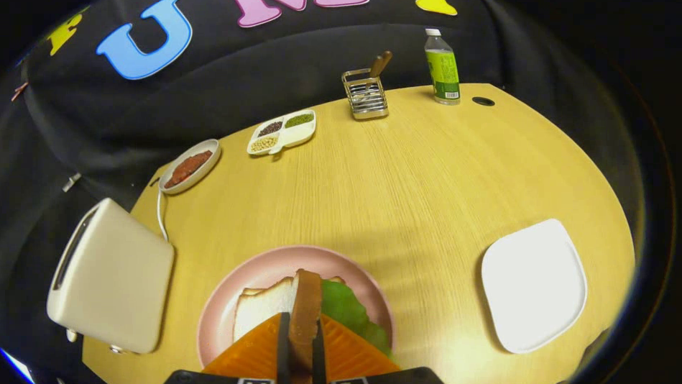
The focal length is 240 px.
depth of the spot at x=111, y=294 - 5.6 inches.
depth of the spot at x=311, y=346 - 3.7 inches.
sensor-to-spot at x=215, y=152 distance - 19.4 inches.
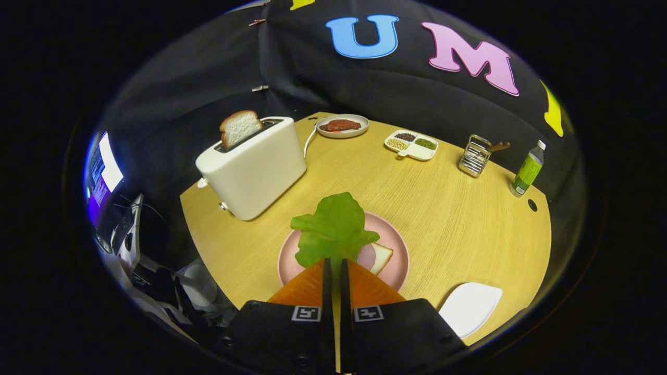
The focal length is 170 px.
depth of the spot at x=315, y=288 - 3.8 inches.
depth of the spot at x=397, y=121 - 24.6 inches.
sensor-to-spot at x=267, y=183 distance - 12.6 inches.
